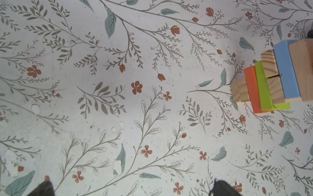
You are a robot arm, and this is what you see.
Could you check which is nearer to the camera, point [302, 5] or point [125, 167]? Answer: point [125, 167]
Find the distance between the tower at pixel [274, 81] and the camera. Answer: around 22.0 cm
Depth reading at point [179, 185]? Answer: around 23.3 cm
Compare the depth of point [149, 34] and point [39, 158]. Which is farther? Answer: point [149, 34]
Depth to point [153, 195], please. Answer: around 21.9 cm
